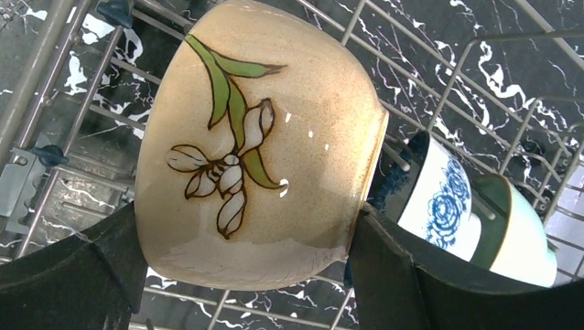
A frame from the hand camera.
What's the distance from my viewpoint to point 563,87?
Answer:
About 0.450 m.
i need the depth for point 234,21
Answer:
About 0.119 m.
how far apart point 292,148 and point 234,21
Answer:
About 0.043 m.
